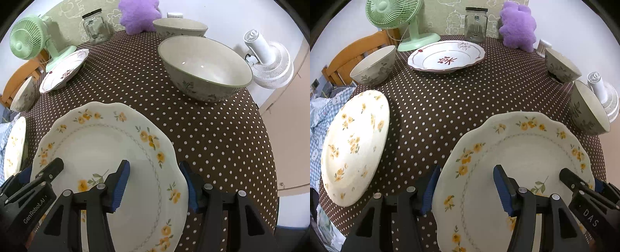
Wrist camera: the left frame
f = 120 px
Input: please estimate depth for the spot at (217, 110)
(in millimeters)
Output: 158mm from the camera.
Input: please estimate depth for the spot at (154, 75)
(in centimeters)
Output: It's about 19.5cm away.
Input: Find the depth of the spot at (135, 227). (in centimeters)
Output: Roughly 9.2cm.
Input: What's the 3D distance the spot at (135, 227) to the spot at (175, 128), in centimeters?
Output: About 12.6cm.
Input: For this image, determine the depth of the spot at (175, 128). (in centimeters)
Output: About 15.0cm.
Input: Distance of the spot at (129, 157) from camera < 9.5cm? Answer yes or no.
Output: no
